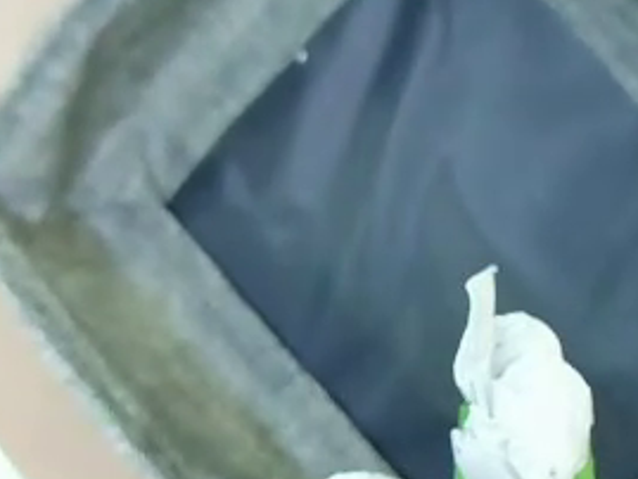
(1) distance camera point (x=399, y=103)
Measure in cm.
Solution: ~31.6 centimeters
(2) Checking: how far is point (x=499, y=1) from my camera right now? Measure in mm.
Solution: ~298 millimeters
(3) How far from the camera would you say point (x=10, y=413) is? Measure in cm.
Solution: ~40.2 centimeters
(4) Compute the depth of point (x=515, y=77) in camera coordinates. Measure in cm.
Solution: ~30.0 centimeters
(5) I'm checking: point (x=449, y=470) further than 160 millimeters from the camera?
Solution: Yes
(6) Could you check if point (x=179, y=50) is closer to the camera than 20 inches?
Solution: Yes
